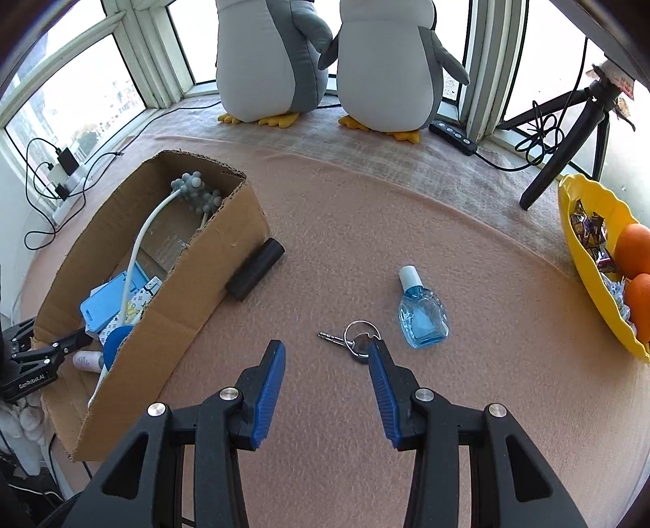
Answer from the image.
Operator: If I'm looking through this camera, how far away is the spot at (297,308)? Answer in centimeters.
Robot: about 17.5 cm
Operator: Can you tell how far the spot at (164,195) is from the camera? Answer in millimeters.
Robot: about 234 mm
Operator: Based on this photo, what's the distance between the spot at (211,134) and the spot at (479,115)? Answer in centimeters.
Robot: about 38.5 cm
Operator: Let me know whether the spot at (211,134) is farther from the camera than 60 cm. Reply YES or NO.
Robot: NO
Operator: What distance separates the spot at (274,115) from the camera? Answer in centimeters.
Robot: about 29.6 cm
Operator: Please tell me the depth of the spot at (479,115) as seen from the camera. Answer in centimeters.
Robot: about 21.6 cm
